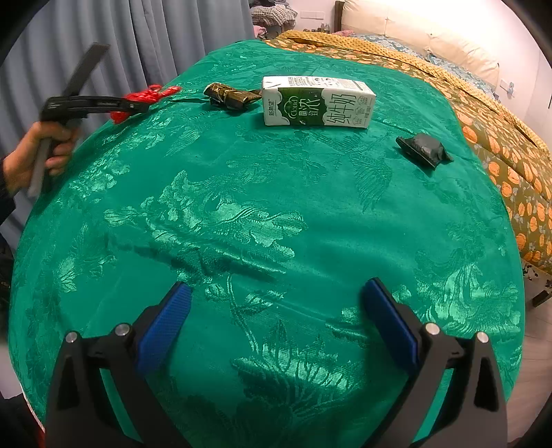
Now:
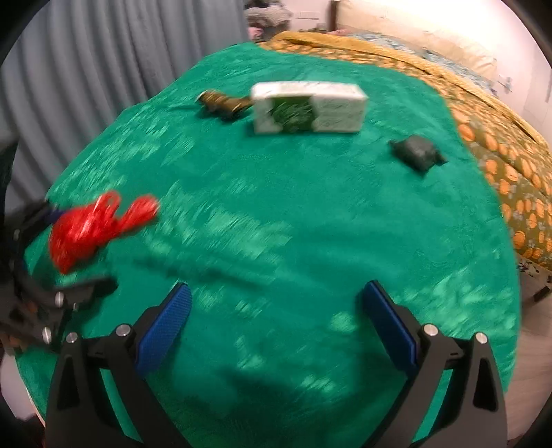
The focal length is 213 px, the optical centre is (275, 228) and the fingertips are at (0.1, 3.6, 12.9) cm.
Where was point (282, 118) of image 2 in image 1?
[290, 112]
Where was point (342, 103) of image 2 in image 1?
[351, 99]
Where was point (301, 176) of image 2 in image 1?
[310, 168]
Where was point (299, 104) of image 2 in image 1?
[308, 99]
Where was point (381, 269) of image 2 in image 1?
[391, 261]
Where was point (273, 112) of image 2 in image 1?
[280, 105]
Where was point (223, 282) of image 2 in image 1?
[231, 274]
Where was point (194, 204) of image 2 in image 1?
[200, 194]
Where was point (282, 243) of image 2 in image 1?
[292, 234]
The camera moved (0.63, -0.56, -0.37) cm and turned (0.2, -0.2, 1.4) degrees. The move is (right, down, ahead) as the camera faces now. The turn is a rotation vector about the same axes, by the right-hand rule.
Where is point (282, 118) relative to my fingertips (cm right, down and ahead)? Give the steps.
Same point in image 1: (290, 112)
Lens distortion: too large to triangulate
Depth ≈ 19.8 cm
Right of the camera ≈ 0.7 cm
Down from the camera ≈ -11.3 cm
Offset = (right, down, depth) − fingertips = (0.7, -11.3, 19.8) − (0.1, 3.6, 12.9) = (0.6, -14.9, 6.9) cm
Would the fingertips close on that exact spot? no
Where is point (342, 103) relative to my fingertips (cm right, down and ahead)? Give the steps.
Same point in image 1: (351, 99)
Lens distortion: too large to triangulate
Depth ≈ 18.2 cm
Right of the camera ≈ 6.8 cm
Down from the camera ≈ -12.8 cm
Offset = (right, down, depth) − fingertips = (6.8, -12.8, 18.2) − (0.1, 3.6, 12.9) = (6.7, -16.4, 5.3) cm
Would the fingertips close on that exact spot? no
